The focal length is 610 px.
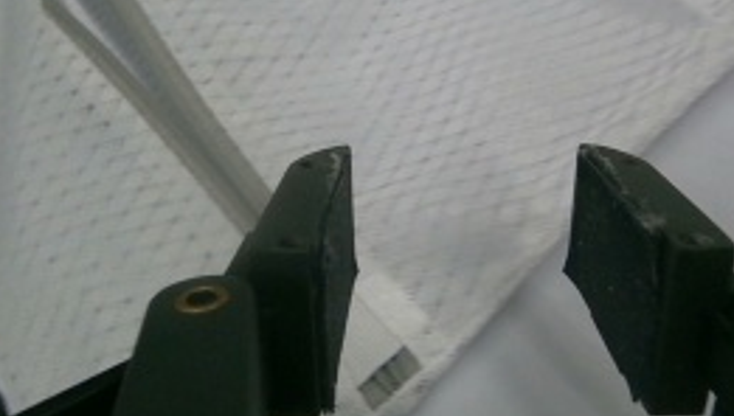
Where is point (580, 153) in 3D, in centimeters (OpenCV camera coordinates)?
(3.6, -0.9, 9.8)

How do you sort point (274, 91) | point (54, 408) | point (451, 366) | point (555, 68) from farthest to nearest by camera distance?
point (274, 91), point (555, 68), point (451, 366), point (54, 408)

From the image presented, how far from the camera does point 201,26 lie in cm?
21.5

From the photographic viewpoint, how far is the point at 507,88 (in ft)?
0.557

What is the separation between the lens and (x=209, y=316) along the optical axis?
0.231 ft

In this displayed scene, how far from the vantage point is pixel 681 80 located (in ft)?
0.510

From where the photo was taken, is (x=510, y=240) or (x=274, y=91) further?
(x=274, y=91)

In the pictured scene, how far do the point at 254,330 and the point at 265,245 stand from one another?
0.51 inches

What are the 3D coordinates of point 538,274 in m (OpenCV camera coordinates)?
(0.041, 0.016, 0.143)

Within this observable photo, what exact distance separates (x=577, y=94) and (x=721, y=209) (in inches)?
1.89

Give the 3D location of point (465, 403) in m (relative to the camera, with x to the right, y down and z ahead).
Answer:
(0.022, 0.043, 0.134)

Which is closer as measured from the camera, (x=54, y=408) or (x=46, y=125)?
(x=54, y=408)

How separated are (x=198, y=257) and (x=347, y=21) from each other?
88mm

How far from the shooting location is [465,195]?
158mm

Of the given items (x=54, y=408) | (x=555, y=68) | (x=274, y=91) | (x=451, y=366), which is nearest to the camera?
(x=54, y=408)

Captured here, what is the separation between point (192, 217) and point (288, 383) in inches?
4.20

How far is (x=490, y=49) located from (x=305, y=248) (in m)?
0.123

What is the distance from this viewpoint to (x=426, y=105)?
0.573 ft

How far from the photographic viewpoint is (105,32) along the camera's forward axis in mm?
225

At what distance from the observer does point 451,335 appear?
14.2 centimetres

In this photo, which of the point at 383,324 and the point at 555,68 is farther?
the point at 555,68

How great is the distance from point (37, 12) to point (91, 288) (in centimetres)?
12.0

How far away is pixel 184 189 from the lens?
0.181 meters
